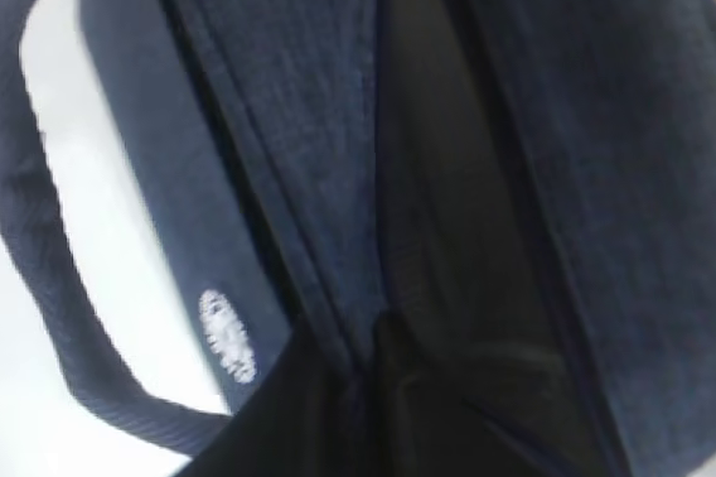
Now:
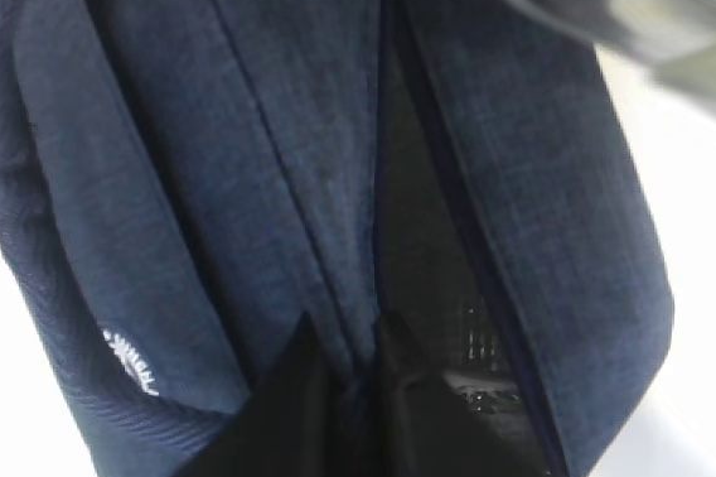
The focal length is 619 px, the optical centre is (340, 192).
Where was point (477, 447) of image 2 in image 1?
on the gripper
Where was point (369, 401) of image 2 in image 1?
on the gripper
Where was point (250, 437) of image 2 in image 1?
on the gripper
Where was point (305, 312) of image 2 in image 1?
moved
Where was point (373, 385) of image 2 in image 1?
on the gripper
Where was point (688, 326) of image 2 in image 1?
out of view
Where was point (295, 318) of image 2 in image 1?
moved
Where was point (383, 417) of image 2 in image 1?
on the gripper
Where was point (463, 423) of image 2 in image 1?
on the gripper
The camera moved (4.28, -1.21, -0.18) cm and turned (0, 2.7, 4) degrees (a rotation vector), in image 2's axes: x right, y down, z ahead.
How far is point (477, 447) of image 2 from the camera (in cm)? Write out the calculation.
In image 1: it moves with the camera, so can't triangulate
Estimated depth ≈ 7.5 cm
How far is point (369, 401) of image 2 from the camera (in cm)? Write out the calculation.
In image 1: it moves with the camera, so can't triangulate
Estimated depth ≈ 9.9 cm
